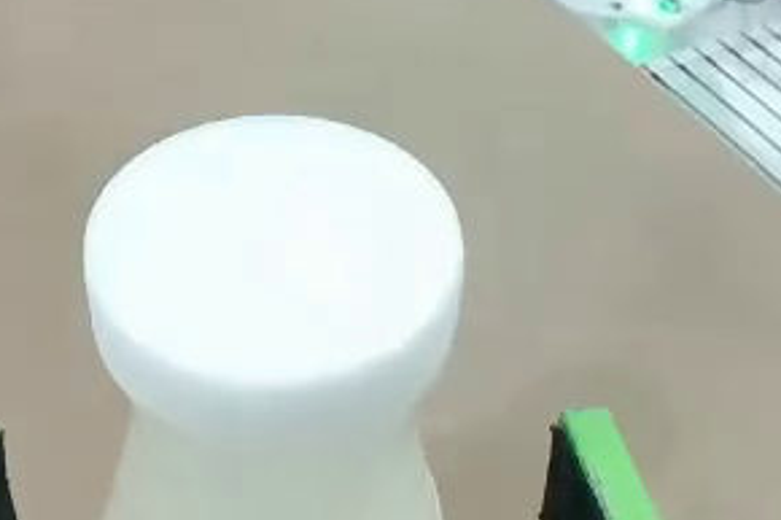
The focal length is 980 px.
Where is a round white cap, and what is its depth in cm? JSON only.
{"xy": [270, 260], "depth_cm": 12.3}
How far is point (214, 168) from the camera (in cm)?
13.5
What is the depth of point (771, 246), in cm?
36.2
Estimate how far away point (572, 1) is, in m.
0.724
